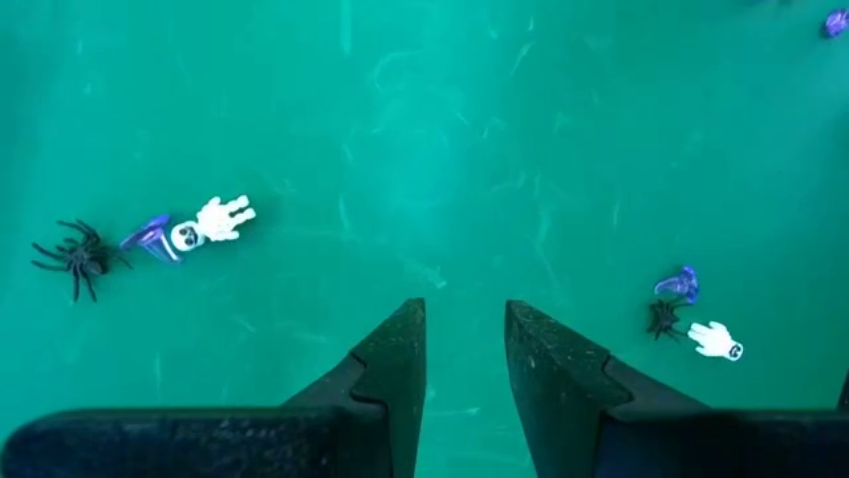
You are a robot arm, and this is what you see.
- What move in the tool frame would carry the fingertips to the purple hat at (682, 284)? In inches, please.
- You'd move 5.6 inches to the right, 2.2 inches down and 5.4 inches forward.
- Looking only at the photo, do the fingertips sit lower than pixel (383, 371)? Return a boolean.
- False.
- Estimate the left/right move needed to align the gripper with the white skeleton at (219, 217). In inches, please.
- About 4.0 inches to the left, I think.
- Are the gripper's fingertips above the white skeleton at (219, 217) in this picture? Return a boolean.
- False.
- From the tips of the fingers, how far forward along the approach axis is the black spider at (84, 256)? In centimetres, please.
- About 7.0 centimetres.
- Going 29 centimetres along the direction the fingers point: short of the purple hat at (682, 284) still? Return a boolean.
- False
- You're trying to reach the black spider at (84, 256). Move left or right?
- Left!
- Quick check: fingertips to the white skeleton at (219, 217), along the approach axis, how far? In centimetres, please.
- That'd be 8.3 centimetres.
